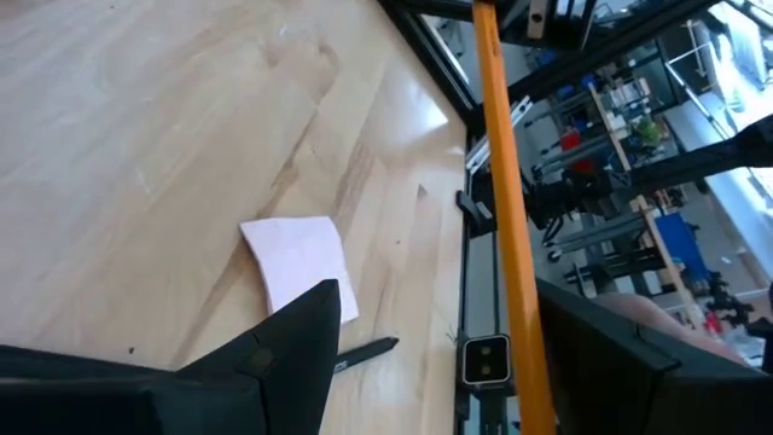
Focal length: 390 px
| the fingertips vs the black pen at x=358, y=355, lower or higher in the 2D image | higher |
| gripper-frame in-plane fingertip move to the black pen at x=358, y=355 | 3.2 centimeters left; 11.8 centimeters down |
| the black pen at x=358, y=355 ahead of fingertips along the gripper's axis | 11.8 centimeters |
